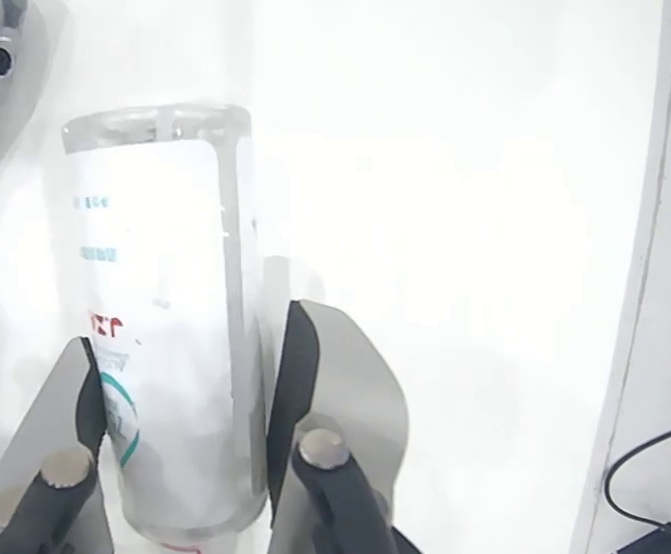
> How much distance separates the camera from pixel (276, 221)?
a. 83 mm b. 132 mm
b
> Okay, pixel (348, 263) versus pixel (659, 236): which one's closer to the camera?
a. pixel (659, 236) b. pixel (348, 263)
b
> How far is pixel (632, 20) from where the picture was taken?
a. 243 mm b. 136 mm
b
